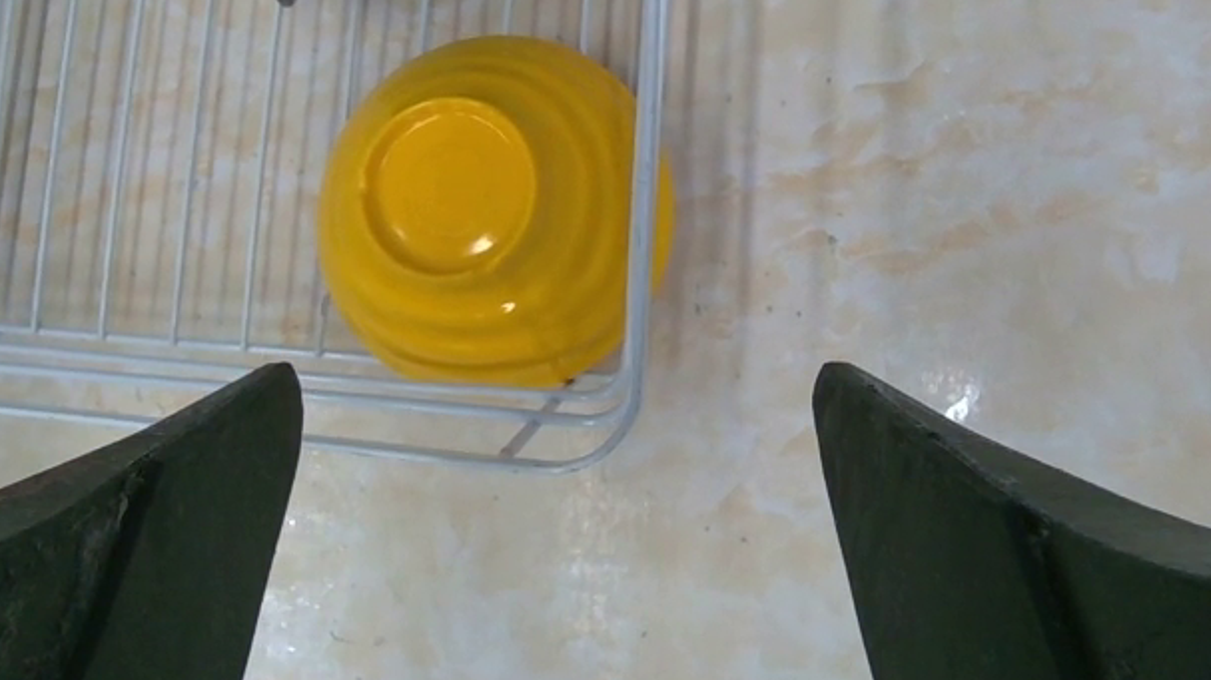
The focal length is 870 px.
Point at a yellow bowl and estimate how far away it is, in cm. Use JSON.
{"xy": [477, 184], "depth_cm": 25.4}
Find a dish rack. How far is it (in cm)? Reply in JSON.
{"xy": [48, 266], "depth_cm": 36.3}
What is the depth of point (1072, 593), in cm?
7.3
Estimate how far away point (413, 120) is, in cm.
25.9
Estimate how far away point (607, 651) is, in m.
0.303
